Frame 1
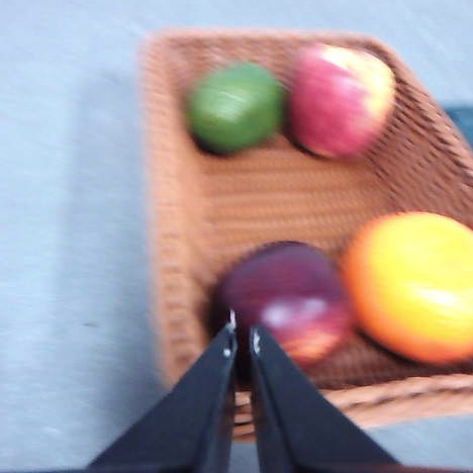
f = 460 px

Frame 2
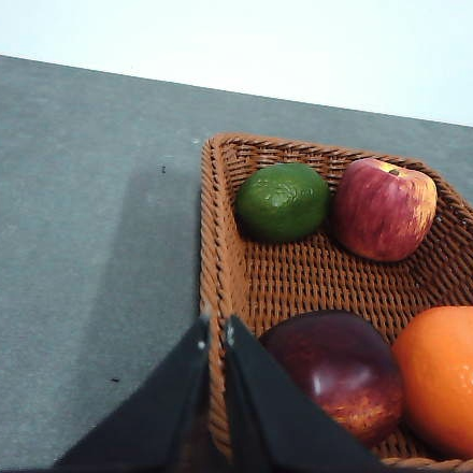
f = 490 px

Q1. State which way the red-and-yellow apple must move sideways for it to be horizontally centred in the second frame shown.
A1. Left

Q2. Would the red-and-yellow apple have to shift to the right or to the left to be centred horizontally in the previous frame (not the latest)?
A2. Left

